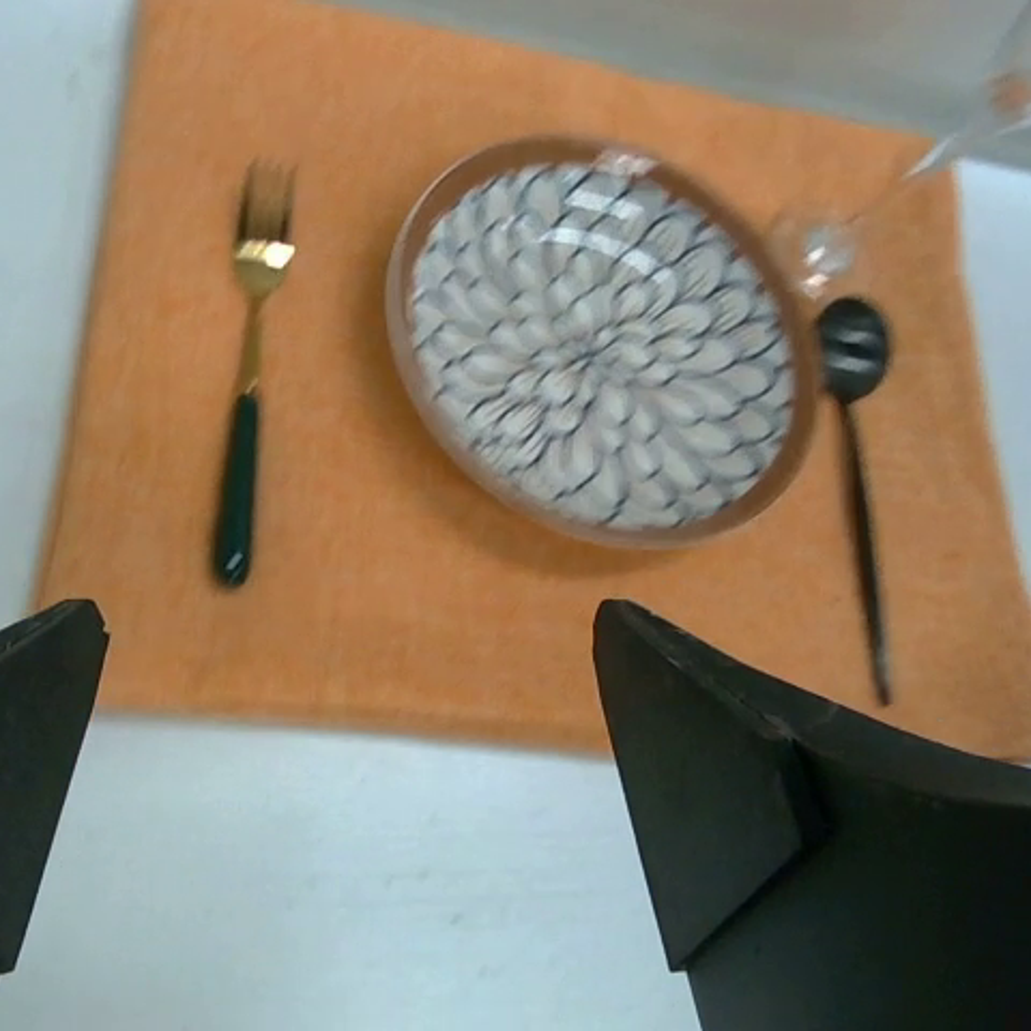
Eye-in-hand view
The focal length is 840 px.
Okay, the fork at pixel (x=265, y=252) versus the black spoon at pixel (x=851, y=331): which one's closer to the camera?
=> fork
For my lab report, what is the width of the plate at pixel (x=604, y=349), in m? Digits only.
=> 0.204
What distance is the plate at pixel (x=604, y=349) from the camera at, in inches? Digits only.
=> 15.7
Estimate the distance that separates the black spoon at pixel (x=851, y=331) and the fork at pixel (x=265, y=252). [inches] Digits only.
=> 11.7
